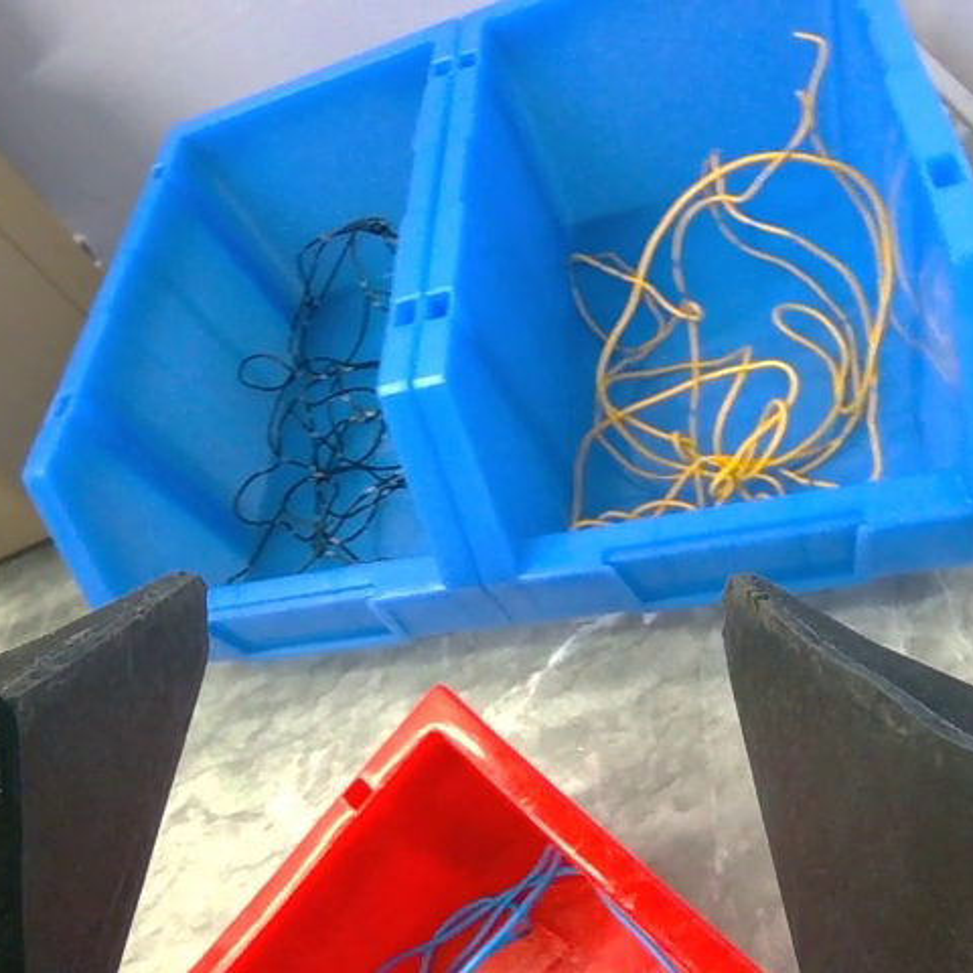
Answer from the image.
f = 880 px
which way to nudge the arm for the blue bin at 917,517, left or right right
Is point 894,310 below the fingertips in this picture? no
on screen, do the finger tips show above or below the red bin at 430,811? above
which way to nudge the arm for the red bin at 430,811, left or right left
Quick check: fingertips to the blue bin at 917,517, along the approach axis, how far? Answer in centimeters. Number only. 6
